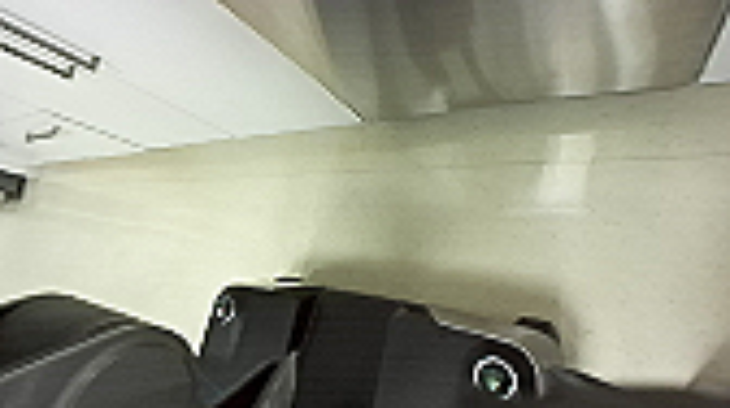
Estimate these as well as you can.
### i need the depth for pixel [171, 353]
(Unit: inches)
11.5

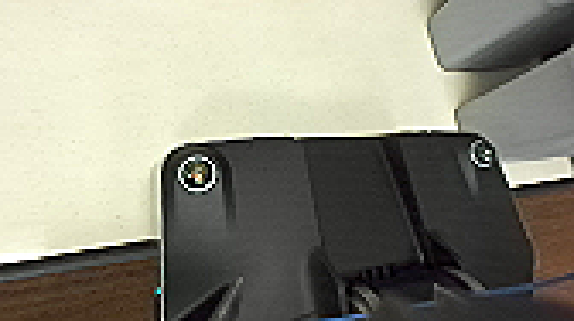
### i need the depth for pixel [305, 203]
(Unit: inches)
19.1

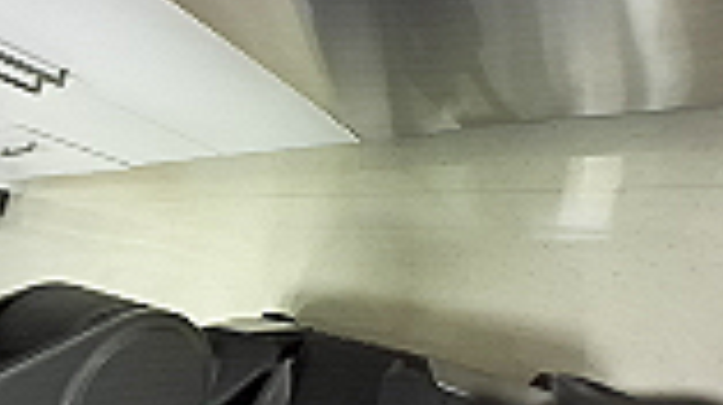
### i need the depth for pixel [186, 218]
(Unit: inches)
53.9

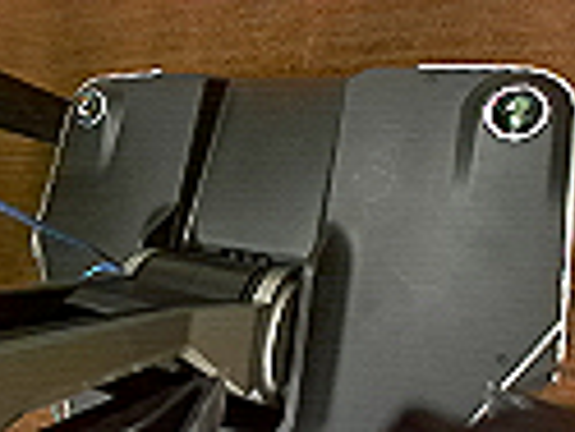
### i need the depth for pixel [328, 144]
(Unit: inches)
19.8

